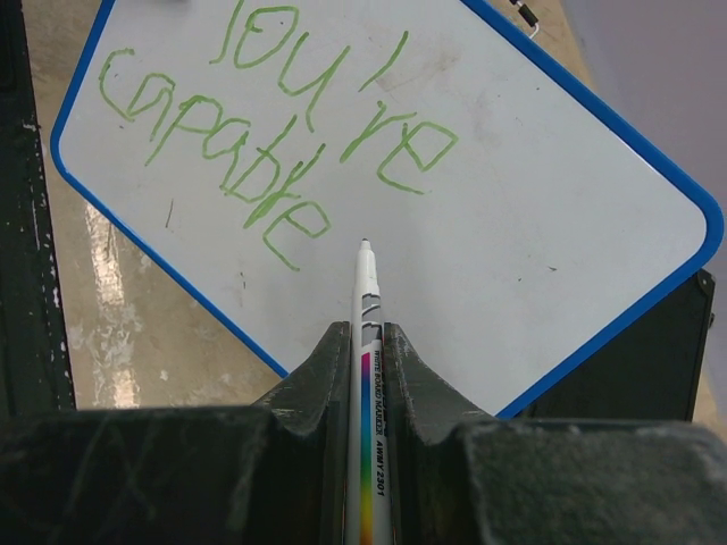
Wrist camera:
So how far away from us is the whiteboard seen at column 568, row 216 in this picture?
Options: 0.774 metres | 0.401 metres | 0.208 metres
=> 0.208 metres
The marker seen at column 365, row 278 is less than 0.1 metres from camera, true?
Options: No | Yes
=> No
